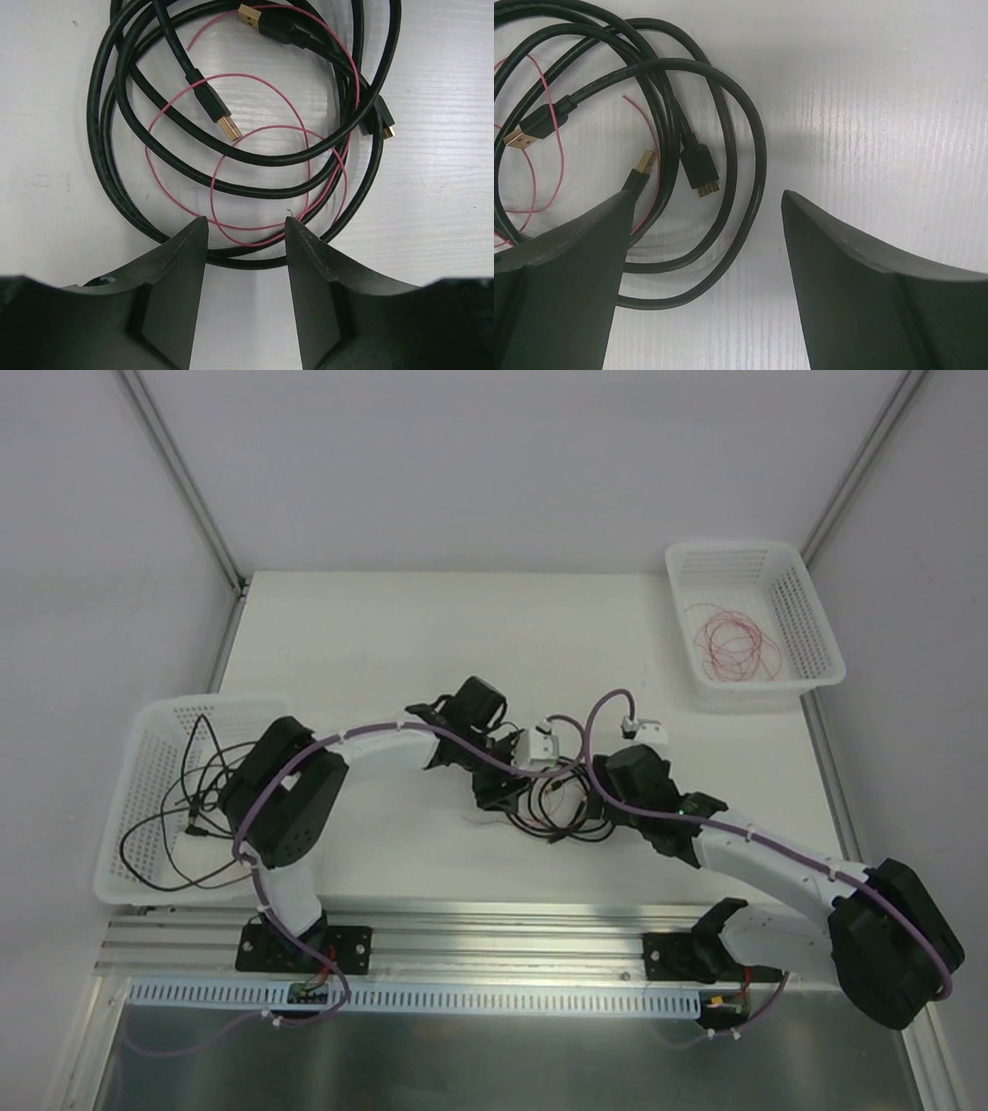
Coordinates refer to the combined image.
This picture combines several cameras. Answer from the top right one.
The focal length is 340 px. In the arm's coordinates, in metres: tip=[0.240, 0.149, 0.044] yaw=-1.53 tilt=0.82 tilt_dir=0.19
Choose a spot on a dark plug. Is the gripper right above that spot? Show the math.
Dark plug: at (700, 169)
Going straight down, the gripper lands at: (716, 192)
Error right in the picture ≈ -0.007 m
Error up in the picture ≈ 0.013 m
Picture right, in the arm's axes = (cos(yaw), sin(yaw)) = (cos(-1.53), sin(-1.53)) = (0.041, -0.999)
Picture up, in the arm's axes = (-sin(yaw), cos(yaw)) = (0.999, 0.041)
Move = error right × picture right + error up × picture up = -0.007 × (0.041, -0.999) + 0.013 × (0.999, 0.041) = (0.013, 0.008) m
Goal = tip + move = (0.240, 0.149) + (0.013, 0.008) = (0.253, 0.157) m
Length of the move = √(0.013² + 0.008²) = 0.015 m
Lined up (within 0.02 m)? 0.015 < 0.02, so yes
